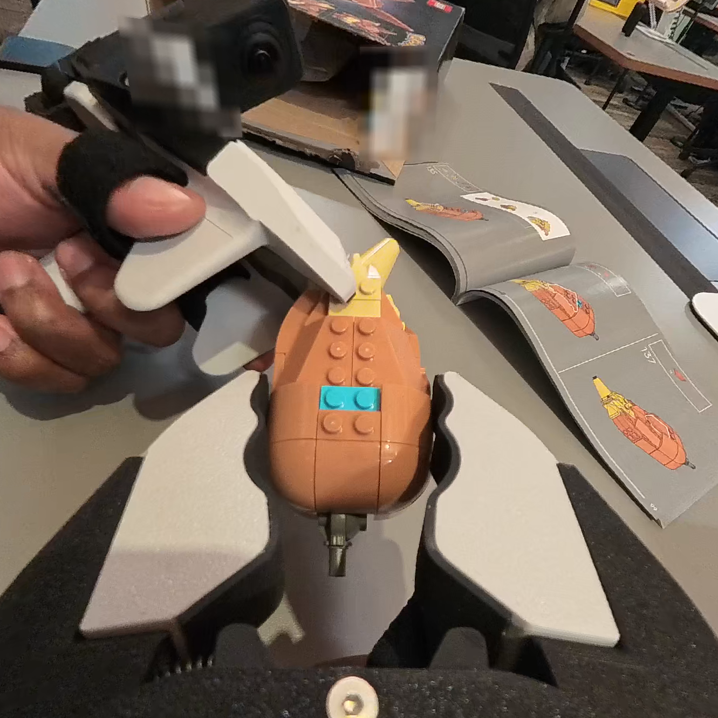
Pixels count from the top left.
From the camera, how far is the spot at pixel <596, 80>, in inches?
177.4 inches

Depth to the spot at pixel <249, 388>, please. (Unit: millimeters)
114 millimeters

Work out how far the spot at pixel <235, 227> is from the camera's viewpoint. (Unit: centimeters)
13.3 centimeters

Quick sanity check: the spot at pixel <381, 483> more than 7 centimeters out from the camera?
Yes

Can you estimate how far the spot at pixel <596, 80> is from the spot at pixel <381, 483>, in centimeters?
561.2 centimeters

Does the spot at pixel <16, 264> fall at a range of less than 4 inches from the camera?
No

